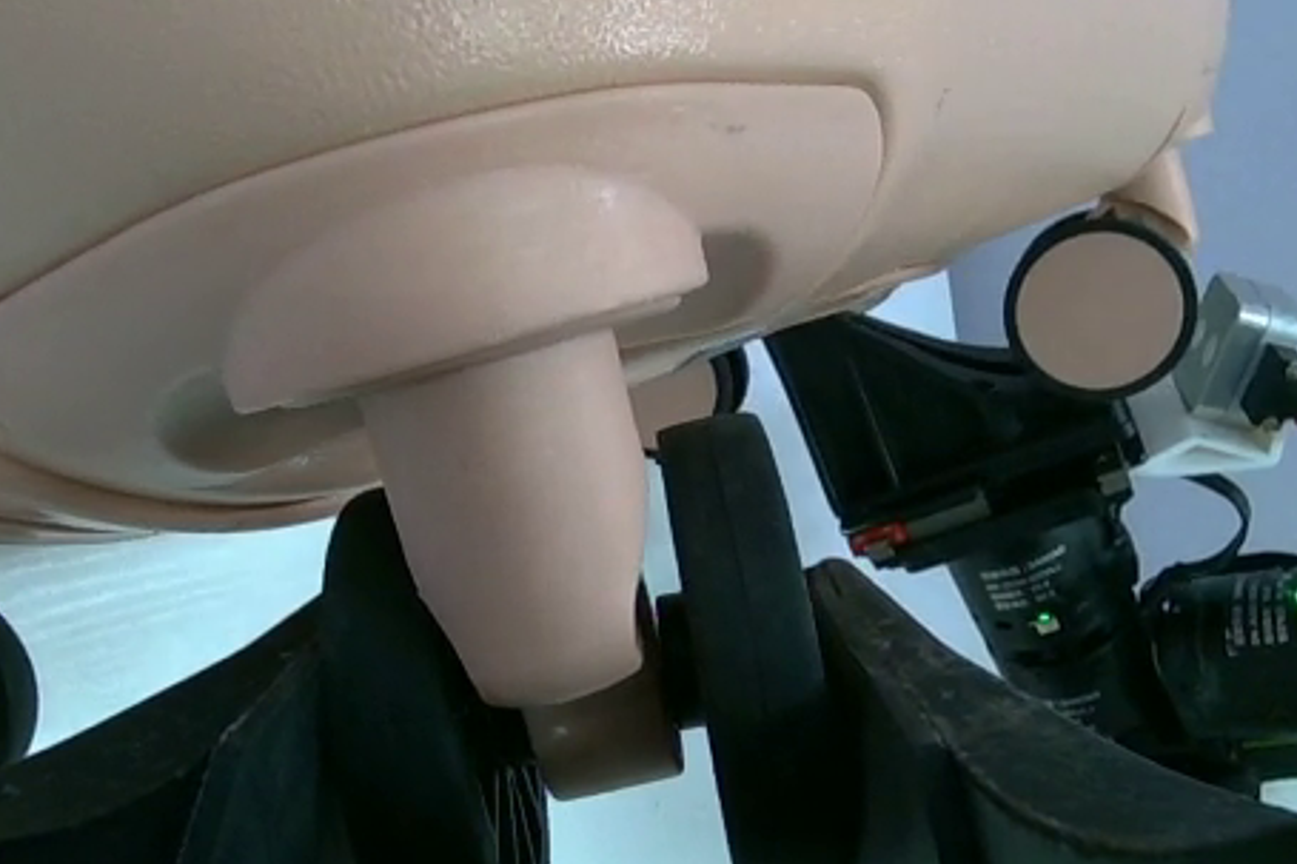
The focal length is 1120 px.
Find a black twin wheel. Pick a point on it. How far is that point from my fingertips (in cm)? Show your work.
Where the fingertips would meet: at (608, 568), depth ≈ 14.9 cm
Black twin wheel: at (745, 648), depth ≈ 10.3 cm
Forward = object depth − fingertip depth = 10.3 − 14.9 = -4.6 cm
Right of the fingertips ≈ 1.4 cm
Down from the fingertips ≈ 0.2 cm
Distance = √(forward² + right² + down²) = √((-4.6)² + 1.4² + 0.2²) = 4.8 cm
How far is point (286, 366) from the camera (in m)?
0.080
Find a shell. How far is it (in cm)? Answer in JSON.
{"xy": [448, 4], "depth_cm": 6.9}
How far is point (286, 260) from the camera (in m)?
0.079
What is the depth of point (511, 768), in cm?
10.9
